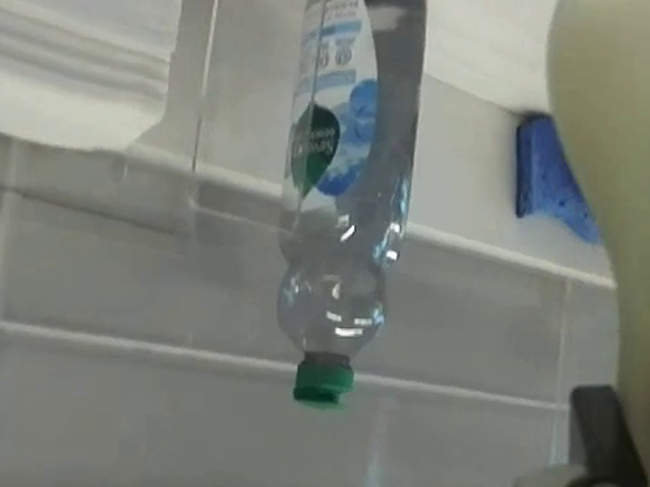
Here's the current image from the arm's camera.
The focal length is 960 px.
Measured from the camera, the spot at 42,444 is 51.3 cm away.
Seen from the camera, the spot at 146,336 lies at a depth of 54.7 cm.
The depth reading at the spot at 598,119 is 15.7 cm.
